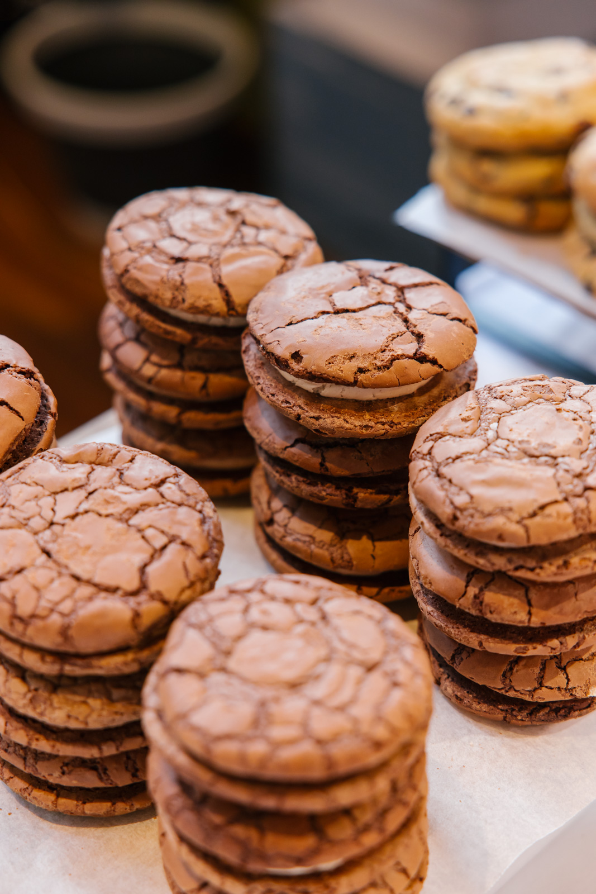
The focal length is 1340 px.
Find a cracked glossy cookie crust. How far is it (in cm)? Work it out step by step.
Pixel: (290, 679)
Endpoints: (148, 674), (430, 685)
Size in pixels = sqrt((430 - 148)^2 + (685 - 674)^2) = 282 px
True size ≈ 8.0 cm
Distance from the camera = focal length * true size / size in pixels = 1340 * 8.0 / 282 = 38.0 cm
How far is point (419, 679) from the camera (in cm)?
38.6
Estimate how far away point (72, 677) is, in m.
0.43
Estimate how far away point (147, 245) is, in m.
0.52
